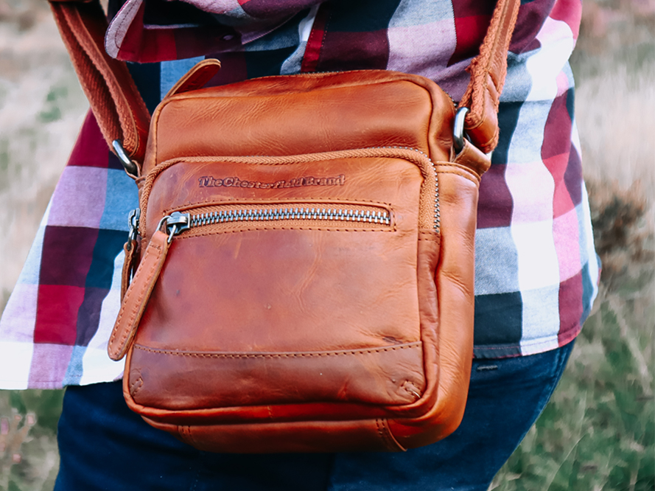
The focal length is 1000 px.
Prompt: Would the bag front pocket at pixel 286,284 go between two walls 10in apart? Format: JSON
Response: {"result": true}

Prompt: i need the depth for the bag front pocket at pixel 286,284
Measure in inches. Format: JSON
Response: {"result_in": 22.8}

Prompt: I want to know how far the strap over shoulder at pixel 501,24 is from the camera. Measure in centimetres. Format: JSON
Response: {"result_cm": 61.2}

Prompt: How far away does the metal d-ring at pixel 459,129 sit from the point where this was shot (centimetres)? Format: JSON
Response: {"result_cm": 58.9}

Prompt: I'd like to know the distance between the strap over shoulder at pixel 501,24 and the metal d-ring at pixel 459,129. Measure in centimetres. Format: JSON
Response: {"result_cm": 7.5}

